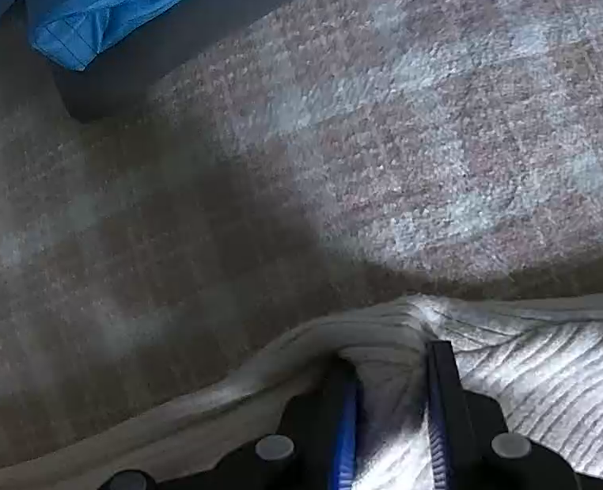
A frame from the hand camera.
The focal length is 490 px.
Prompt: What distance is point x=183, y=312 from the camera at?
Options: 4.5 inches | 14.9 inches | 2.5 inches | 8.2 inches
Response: 4.5 inches

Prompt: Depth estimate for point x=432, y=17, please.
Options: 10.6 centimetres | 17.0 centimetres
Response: 10.6 centimetres

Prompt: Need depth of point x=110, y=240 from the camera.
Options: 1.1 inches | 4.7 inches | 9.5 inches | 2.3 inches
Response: 4.7 inches

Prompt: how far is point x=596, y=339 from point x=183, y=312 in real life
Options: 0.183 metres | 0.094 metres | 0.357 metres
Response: 0.094 metres

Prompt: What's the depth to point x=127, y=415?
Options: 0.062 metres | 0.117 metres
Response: 0.117 metres

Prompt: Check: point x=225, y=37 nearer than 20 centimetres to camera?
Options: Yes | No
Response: Yes

